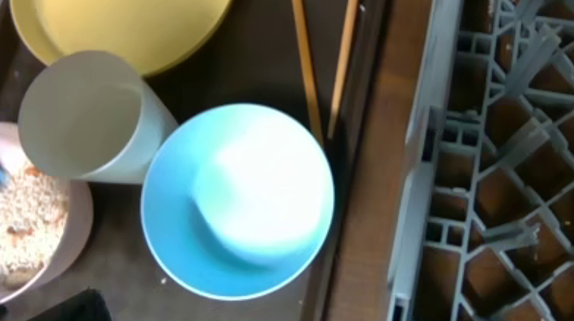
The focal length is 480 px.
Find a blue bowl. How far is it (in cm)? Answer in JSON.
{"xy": [238, 194], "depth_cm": 33.3}
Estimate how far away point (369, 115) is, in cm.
34.3
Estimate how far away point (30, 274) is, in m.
0.32
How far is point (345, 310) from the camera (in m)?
0.31
